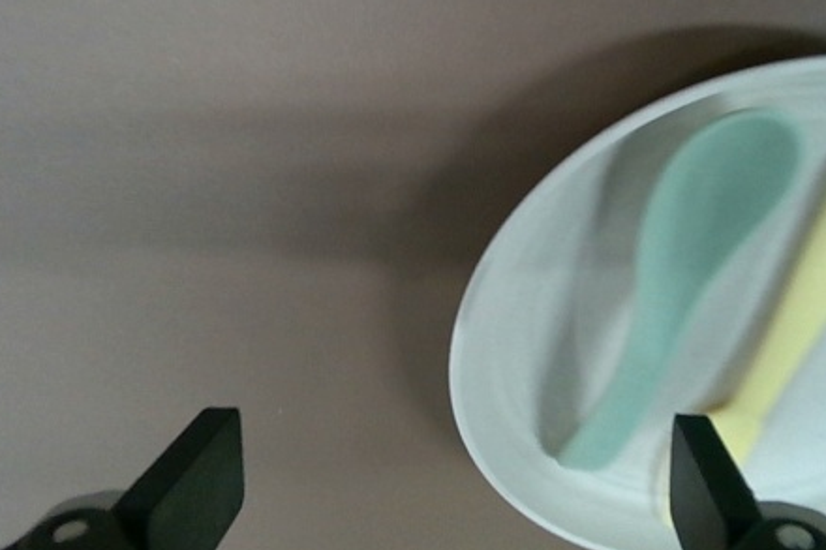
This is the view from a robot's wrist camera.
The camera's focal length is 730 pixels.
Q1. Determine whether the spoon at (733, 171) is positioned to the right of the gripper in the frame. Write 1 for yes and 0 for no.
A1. 1

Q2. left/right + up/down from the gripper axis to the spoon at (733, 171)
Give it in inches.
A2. 2.7 to the right; 2.5 up

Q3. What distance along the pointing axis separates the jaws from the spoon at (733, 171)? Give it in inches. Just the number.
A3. 0.9

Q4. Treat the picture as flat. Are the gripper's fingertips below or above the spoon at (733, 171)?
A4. below

